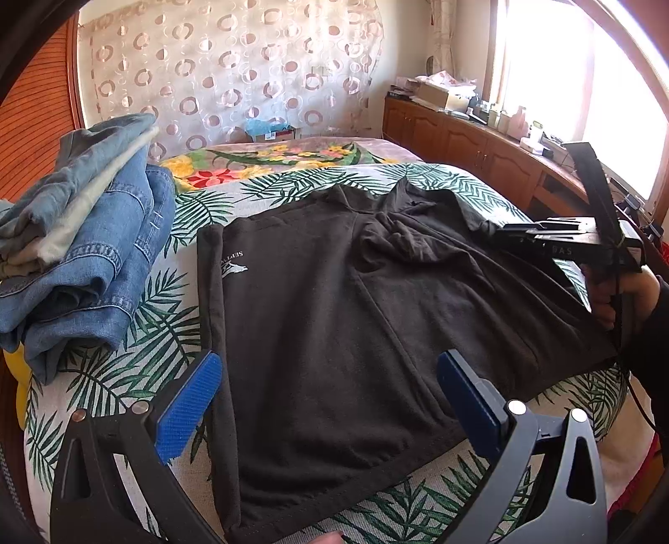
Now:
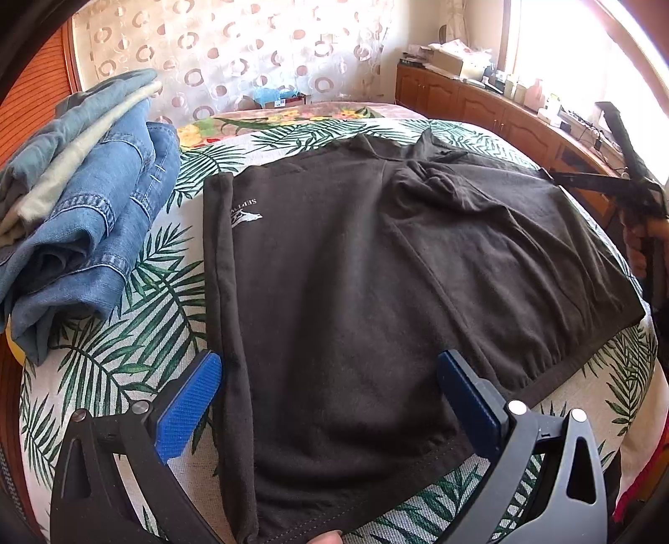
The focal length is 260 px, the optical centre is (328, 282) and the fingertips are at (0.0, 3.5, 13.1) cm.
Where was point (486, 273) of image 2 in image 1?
[438, 320]
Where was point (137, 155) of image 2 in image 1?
[139, 206]
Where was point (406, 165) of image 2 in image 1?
[375, 218]
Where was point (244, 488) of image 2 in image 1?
[231, 488]
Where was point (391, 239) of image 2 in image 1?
[355, 291]
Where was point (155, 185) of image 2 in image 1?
[154, 232]
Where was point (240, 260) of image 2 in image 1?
[228, 308]
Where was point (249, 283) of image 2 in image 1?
[235, 329]
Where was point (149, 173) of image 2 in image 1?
[149, 220]
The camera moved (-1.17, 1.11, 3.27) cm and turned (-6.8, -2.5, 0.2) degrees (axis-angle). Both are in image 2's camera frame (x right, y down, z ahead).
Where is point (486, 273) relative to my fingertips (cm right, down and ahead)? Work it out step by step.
Same point in image 1: (438, 320)
Lens distortion: too large to triangulate
Depth by eye ≈ 14.4 cm
Right of the camera ≈ 10.1 cm
Down from the camera ≈ -0.5 cm
From the fingertips = (right, down, depth) - fingertips = (10.1, -0.5, 14.4) - (0.0, 3.5, 13.1) = (10.1, -4.0, 1.3) cm
If I closed now, would that point be between the fingertips? no
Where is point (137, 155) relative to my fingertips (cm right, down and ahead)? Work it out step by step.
Same point in image 1: (139, 206)
Lens distortion: too large to triangulate
Depth by eye ≈ 13.9 cm
Right of the camera ≈ -14.6 cm
Down from the camera ≈ -9.7 cm
From the fingertips = (right, down, depth) - fingertips = (-14.6, -9.7, 13.9) - (0.0, 3.5, 13.1) = (-14.6, -13.2, 0.8) cm
If I closed now, would that point be between the fingertips? no
